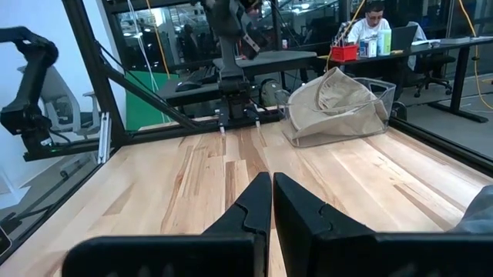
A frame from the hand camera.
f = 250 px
estimated width of the tan hat at pixel (336, 111): 217 millimeters.
the tan hat at pixel (336, 111) camera distance: 606 millimeters.
